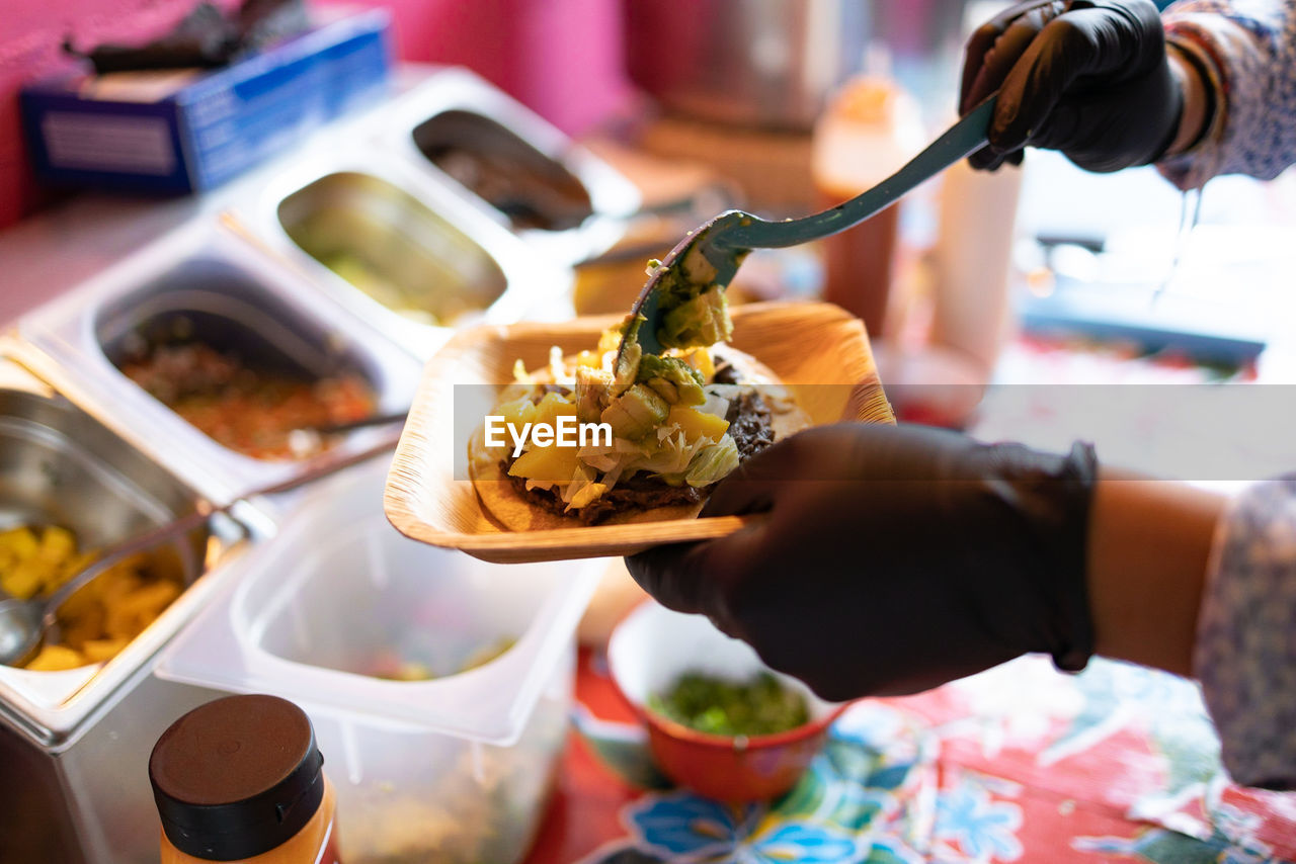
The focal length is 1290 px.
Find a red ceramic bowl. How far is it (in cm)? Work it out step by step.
Position in the image: (702, 752)
Opposite edges: (619, 624), (792, 785)
Apparent size = sqrt((792 - 619)^2 + (785 - 624)^2) = 236 px
Physical size: about 11.9 cm
Distance = focal length * physical size / apparent size = 1290 * 11.9 / 236 = 65.0 cm
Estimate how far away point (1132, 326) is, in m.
1.033
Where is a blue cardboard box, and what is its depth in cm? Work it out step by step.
Position in the image: (203, 110)
Opposite edges: (31, 157), (389, 61)
Apparent size = sqrt((389 - 31)^2 + (157 - 61)^2) = 371 px
Physical size: about 22.5 cm
Distance = focal length * physical size / apparent size = 1290 * 22.5 / 371 = 78.2 cm
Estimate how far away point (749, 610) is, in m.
0.463
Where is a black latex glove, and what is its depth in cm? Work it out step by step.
Position in the image: (891, 555)
Opposite edges: (630, 568), (1081, 548)
Apparent size = sqrt((1081 - 630)^2 + (568 - 548)^2) = 451 px
Physical size: about 16.0 cm
Distance = focal length * physical size / apparent size = 1290 * 16.0 / 451 = 45.8 cm
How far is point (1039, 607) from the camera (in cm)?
44.8
